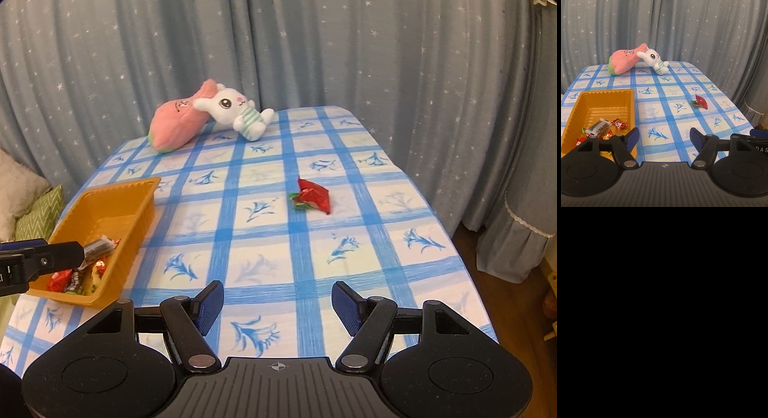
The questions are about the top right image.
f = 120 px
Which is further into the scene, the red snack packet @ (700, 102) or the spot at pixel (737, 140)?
the red snack packet @ (700, 102)
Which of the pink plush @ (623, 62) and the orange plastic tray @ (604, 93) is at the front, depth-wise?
the orange plastic tray
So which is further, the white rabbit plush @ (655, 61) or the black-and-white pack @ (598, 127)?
the white rabbit plush
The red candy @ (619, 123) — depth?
approximately 345 mm
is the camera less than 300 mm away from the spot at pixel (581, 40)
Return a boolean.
false
